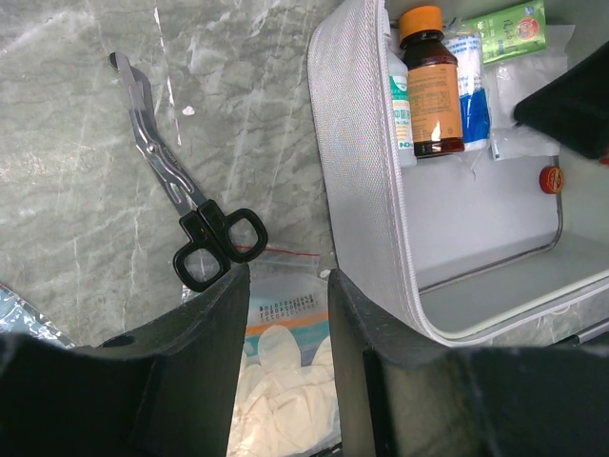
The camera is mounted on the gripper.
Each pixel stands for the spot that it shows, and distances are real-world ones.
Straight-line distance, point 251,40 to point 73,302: 19 cm.
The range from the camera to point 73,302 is 21 cm.
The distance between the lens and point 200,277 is 24 cm.
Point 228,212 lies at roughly 24 cm from the camera.
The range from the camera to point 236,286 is 12 cm.
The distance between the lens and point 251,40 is 24 cm.
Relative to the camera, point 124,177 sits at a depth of 22 cm.
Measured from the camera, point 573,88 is 23 cm away.
